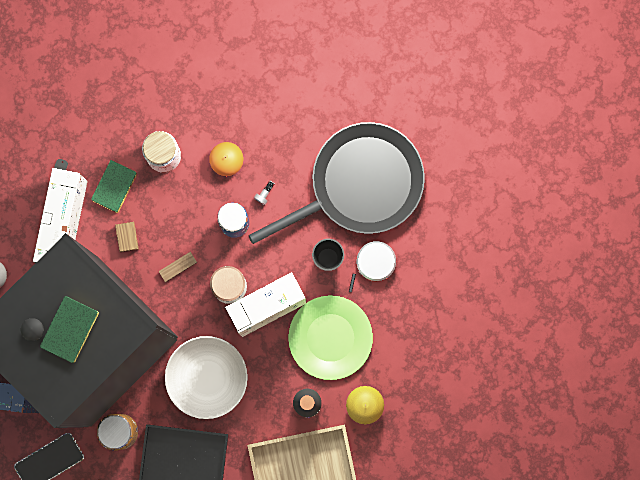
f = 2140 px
So how long's the box near column 266, row 304?
A. 0.3 ft
B. 0.5 ft
Answer: B
What's the minimum gripper opening that fits around the jar near column 117, row 432?
A. 0.9 ft
B. 0.3 ft
C. 0.2 ft
D. 0.5 ft
Answer: B
Is the cup more than 0.4 ft wide, edge to edge?
A. Yes
B. No
Answer: B
Quick check: how far is the cup near column 328, row 254 from the jar near column 117, row 432?
A. 3.3 ft
B. 2.0 ft
Answer: B
